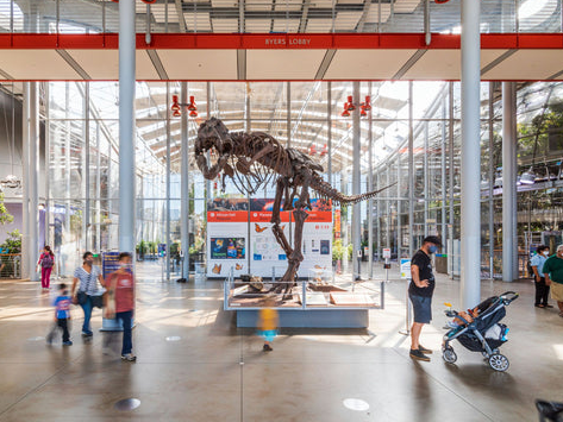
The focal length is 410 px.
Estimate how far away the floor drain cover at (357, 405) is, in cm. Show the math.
Edges: (342, 403), (369, 406)
Actual size ≈ 29.8 cm
Apparent size = sqrt((369 - 342)^2 + (406 - 403)^2) = 27 px
Depth = focal length * actual size / apparent size = 410 * 29.8 / 27 = 452.5 cm
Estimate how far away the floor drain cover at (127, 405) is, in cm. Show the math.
Edges: (115, 405), (140, 403)
Actual size ≈ 28.0 cm
Apparent size = sqrt((140 - 115)^2 + (405 - 403)^2) = 25 px
Depth = focal length * actual size / apparent size = 410 * 28.0 / 25 = 459.2 cm
